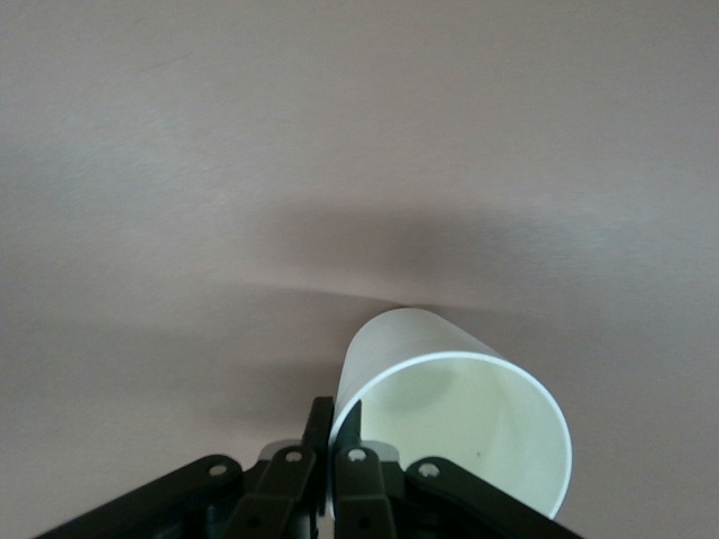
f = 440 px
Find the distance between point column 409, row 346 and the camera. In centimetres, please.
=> Around 14.1cm.
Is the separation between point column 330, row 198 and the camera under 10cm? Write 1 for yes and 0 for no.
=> 0
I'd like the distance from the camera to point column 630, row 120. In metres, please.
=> Around 0.215m.
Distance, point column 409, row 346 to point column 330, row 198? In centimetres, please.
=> Around 9.4cm.
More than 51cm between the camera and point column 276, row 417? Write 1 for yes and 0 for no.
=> 0
